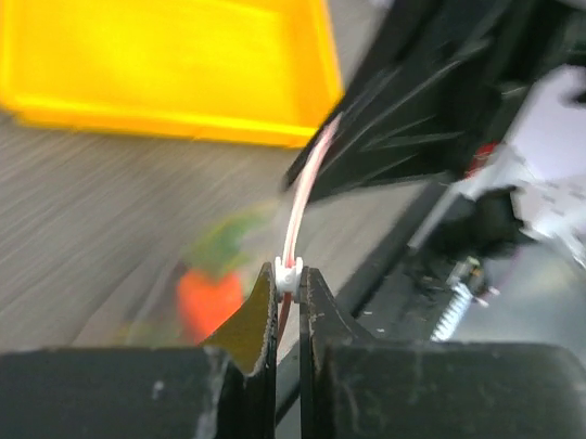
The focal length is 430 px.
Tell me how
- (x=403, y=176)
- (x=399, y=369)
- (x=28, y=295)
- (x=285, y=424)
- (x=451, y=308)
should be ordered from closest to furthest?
(x=399, y=369), (x=285, y=424), (x=403, y=176), (x=28, y=295), (x=451, y=308)

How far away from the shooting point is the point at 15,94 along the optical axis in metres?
0.376

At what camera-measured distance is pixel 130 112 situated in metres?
0.418

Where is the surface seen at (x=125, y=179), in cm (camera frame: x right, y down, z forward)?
(-17.9, -4.3, 45.8)

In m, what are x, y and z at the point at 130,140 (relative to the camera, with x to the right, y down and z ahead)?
(-0.179, -0.088, 0.474)

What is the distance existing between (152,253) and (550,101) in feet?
2.307

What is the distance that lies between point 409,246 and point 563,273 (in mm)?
372

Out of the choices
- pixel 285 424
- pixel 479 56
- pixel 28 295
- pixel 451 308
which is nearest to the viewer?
pixel 285 424

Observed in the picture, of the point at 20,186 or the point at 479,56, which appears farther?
the point at 20,186

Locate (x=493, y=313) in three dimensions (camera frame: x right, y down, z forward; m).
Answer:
(0.314, 0.148, 0.656)

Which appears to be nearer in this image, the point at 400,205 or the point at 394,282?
the point at 394,282

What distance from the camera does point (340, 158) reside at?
173mm

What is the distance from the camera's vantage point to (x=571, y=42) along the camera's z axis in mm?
173

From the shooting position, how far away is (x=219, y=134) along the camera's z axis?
496mm

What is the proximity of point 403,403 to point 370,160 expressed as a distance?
16.2 cm

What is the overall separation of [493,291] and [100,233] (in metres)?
0.569

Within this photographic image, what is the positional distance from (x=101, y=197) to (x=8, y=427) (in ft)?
1.476

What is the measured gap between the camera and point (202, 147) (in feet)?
1.677

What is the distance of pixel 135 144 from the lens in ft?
1.558

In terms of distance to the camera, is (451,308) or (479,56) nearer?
(479,56)

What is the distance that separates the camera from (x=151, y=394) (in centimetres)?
3.1

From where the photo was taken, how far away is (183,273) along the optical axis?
457mm

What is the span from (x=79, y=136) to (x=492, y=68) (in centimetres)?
41.6
